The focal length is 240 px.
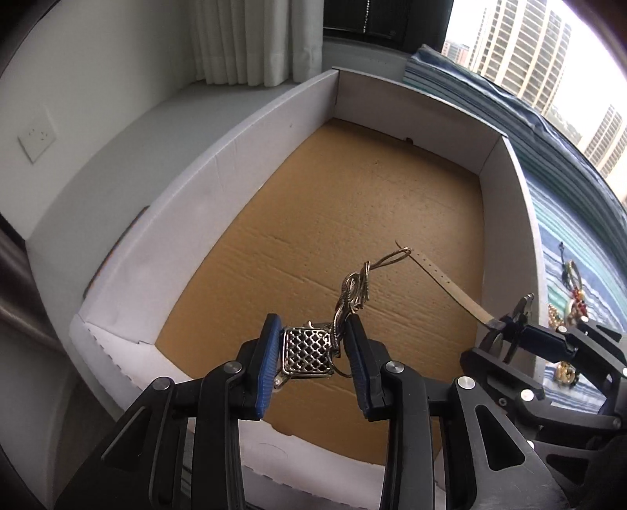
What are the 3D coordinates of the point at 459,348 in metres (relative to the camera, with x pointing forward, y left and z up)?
(0.198, -0.148, -0.090)

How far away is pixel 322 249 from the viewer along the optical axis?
247mm

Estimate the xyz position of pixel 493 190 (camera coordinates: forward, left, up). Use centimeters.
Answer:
(26.5, -26.2, 9.7)

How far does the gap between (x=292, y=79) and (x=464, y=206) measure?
0.515 meters

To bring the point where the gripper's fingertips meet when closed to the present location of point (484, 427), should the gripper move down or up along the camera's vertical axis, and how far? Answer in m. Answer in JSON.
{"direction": "down", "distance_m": 0.019}

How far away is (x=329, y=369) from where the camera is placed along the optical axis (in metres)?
0.108

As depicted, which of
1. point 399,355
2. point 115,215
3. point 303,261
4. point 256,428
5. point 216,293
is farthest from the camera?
point 115,215

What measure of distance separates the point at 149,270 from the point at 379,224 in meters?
0.234

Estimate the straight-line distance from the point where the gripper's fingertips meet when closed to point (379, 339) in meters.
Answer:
0.102

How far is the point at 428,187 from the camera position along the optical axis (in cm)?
30.5

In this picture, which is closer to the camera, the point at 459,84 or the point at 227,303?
the point at 227,303

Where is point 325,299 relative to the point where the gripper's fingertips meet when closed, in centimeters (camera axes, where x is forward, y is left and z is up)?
(8.9, -1.2, -0.3)

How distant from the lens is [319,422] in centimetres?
16.7

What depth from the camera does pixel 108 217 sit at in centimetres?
26.8

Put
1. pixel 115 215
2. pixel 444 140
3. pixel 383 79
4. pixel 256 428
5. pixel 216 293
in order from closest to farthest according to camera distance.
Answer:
1. pixel 256 428
2. pixel 216 293
3. pixel 115 215
4. pixel 383 79
5. pixel 444 140

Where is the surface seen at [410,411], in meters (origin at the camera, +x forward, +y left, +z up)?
(0.056, -0.029, -0.045)

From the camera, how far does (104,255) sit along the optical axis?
0.237 m

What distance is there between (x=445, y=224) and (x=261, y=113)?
253 millimetres

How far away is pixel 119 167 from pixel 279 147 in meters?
0.330

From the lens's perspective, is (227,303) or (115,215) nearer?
(227,303)

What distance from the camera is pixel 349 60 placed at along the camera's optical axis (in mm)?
444

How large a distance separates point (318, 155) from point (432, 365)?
0.975 feet

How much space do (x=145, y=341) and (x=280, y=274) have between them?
0.148m

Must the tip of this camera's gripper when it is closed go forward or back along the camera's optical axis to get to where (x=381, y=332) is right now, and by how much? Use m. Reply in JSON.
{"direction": "forward", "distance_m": 0.076}

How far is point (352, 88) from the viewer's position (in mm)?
324

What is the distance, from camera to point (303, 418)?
0.553 feet

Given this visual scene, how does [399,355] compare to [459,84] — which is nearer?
[399,355]
